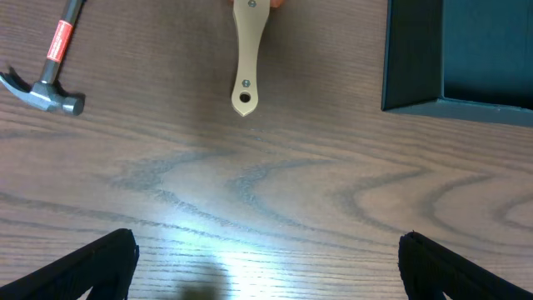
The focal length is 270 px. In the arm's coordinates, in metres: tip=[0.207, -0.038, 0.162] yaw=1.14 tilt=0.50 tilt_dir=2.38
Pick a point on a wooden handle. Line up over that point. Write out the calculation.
Wooden handle: pixel (252, 26)
Spot straight below the gripper: (237, 187)
Gap right in the image ≈ 0.011 m
Gap up in the image ≈ 0.153 m
Image right, in the arm's axes = (cos(yaw), sin(yaw)) = (cos(1.14), sin(1.14)) = (0.418, 0.909)
Image up, in the arm's axes = (-sin(yaw), cos(yaw)) = (-0.909, 0.418)
Move = gap right · image right + gap up · image up = 0.011 · (0.418, 0.909) + 0.153 · (-0.909, 0.418) = (-0.134, 0.074) m
Target = tip + move = (0.207, -0.038) + (-0.134, 0.074) = (0.073, 0.036) m
Distance to move = √((-0.134)² + 0.074²) = 0.153 m
Lined up to begin with (within 0.02 m)? 0.153 ≥ 0.02, so no
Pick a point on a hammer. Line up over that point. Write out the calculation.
Hammer: pixel (43, 97)
Spot straight below the gripper: (237, 187)
Gap right in the image ≈ -0.165 m
Gap up in the image ≈ 0.079 m
Image right, in the arm's axes = (cos(yaw), sin(yaw)) = (cos(1.14), sin(1.14)) = (0.418, 0.909)
Image up, in the arm's axes = (-sin(yaw), cos(yaw)) = (-0.909, 0.418)
Move = gap right · image right + gap up · image up = -0.165 · (0.418, 0.909) + 0.079 · (-0.909, 0.418) = (-0.141, -0.117) m
Target = tip + move = (0.207, -0.038) + (-0.141, -0.117) = (0.066, -0.155) m
Distance to move = √((-0.141)² + (-0.117)²) = 0.183 m
Lined up to begin with (within 0.02 m)? 0.183 ≥ 0.02, so no
